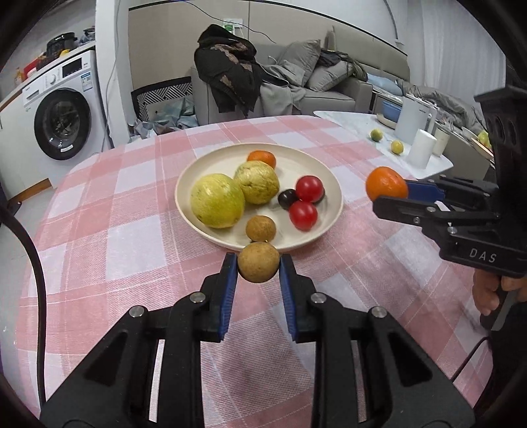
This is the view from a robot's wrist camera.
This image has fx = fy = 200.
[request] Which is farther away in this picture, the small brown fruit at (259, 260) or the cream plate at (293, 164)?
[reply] The cream plate is deeper.
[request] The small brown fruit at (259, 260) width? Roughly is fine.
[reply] About 0.02 metres.
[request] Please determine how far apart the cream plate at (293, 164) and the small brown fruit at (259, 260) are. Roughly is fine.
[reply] approx 0.21 metres
